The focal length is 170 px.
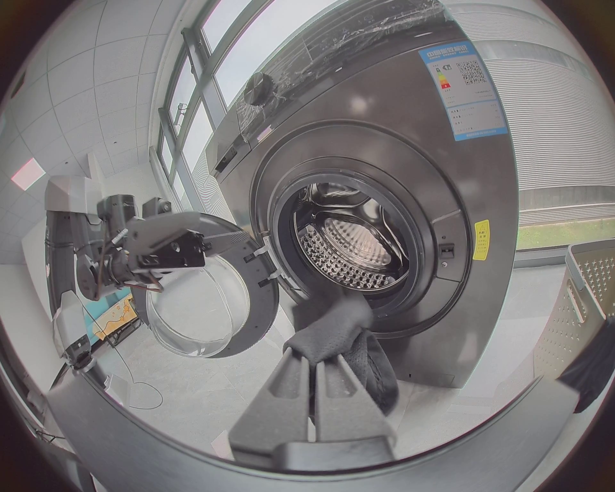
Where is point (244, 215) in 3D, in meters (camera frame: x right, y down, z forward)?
(-0.171, -0.082, 0.430)

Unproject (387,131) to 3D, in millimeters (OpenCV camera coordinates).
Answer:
(95, -136, 163)

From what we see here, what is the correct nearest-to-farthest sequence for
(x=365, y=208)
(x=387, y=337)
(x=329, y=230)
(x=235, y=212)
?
(x=387, y=337)
(x=235, y=212)
(x=365, y=208)
(x=329, y=230)

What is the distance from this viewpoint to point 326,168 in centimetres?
23.9

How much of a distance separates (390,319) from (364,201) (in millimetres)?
361

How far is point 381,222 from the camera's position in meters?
0.518

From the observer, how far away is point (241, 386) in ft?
1.845

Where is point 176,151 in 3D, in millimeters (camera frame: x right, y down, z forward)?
(-2089, -1501, 2004)

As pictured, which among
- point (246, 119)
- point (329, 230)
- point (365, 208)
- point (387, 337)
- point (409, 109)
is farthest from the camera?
point (329, 230)

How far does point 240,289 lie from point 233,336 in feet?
0.515

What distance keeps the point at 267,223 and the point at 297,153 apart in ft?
0.630

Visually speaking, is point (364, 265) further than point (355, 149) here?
Yes

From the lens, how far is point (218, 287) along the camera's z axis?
0.351 m

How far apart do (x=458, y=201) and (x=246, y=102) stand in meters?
0.353

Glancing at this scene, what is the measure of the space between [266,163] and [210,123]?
4.576ft

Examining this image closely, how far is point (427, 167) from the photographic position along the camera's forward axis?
0.521 feet

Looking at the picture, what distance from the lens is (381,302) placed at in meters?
0.329

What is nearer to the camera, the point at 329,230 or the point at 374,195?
the point at 374,195

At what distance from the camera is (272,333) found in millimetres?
832

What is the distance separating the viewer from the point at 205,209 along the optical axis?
2285 mm

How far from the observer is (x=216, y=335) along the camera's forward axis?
416 mm

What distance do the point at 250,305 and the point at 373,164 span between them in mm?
440
